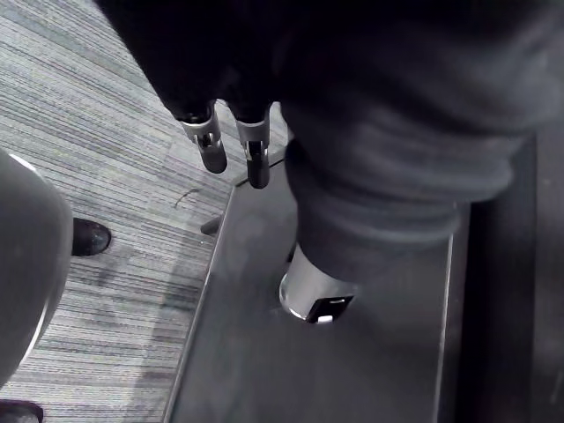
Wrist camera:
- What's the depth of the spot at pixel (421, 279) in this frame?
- 125 mm.
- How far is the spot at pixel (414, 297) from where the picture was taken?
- 125 mm.
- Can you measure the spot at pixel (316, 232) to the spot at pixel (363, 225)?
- 14 mm.
